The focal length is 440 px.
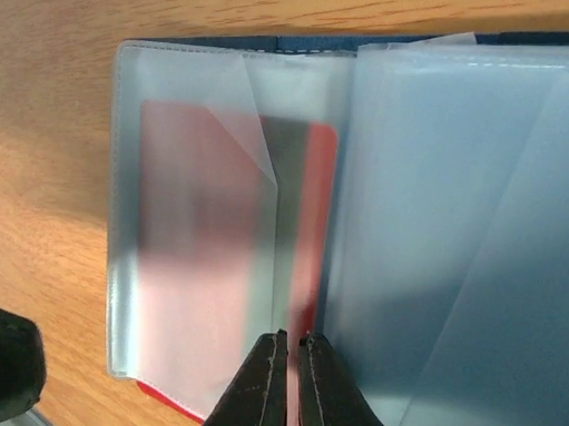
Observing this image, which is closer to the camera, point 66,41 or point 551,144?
point 551,144

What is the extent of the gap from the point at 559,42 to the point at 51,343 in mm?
206

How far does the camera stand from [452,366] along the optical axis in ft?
0.269

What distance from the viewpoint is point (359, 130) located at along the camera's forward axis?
8.2 centimetres

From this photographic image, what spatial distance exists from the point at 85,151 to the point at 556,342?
0.480ft

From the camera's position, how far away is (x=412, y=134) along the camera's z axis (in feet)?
0.248

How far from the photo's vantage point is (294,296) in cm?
9.9

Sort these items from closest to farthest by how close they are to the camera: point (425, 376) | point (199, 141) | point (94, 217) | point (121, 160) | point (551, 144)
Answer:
1. point (551, 144)
2. point (425, 376)
3. point (199, 141)
4. point (121, 160)
5. point (94, 217)

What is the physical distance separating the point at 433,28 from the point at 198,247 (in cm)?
7.7

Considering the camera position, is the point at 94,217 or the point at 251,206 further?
the point at 94,217

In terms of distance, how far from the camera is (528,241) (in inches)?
2.75

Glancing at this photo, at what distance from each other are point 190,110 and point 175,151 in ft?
0.042

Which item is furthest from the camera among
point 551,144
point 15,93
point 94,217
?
point 15,93

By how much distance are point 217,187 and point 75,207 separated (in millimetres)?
80

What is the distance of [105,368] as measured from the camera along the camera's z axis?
0.165 metres

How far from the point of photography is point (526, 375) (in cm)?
7.5

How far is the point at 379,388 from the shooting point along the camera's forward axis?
0.301 feet

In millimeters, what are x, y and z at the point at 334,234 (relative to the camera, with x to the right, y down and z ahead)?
(10, 4, 90)

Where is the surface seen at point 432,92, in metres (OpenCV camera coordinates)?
(0.025, -0.020, 0.072)

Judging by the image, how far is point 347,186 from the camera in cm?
8.6

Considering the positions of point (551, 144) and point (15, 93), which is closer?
point (551, 144)

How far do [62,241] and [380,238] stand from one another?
136mm

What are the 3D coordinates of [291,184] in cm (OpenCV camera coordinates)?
(0.1, -0.6, 9.5)
